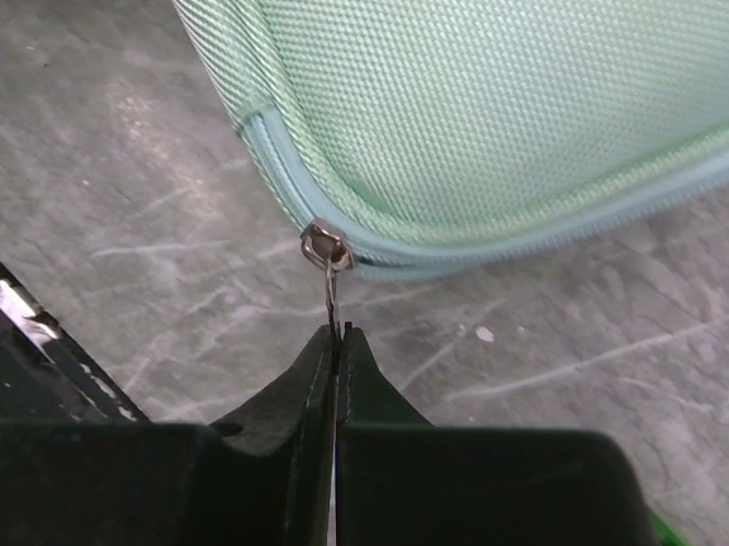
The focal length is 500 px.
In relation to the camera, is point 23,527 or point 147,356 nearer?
point 23,527

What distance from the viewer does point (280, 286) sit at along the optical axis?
0.658 feet

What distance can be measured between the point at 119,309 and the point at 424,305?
0.12 metres

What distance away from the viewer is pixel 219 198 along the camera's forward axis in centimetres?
19.3

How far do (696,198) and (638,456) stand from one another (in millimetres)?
116

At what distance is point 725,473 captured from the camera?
0.23 m

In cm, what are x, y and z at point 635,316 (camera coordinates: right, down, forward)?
(11.5, 1.8, 21.0)

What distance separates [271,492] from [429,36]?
122 millimetres

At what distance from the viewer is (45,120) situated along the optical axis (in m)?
0.18

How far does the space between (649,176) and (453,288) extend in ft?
0.27

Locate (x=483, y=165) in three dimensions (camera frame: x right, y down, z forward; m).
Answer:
(0.033, -0.030, 0.141)

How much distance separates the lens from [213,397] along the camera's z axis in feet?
0.68

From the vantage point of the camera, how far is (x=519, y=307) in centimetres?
20.7

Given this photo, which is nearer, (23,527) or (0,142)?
(23,527)

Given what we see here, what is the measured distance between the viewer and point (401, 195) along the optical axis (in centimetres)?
14.1

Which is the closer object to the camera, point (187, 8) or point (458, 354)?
point (187, 8)

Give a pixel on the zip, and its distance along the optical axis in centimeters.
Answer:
[326, 246], 14.1 centimeters

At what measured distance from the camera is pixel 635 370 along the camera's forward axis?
21.5 centimetres
